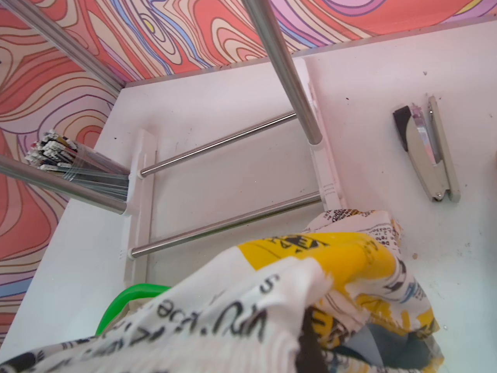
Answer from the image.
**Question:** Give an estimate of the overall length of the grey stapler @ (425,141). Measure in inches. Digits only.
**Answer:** 5.8

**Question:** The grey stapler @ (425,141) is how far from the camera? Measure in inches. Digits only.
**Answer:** 15.3

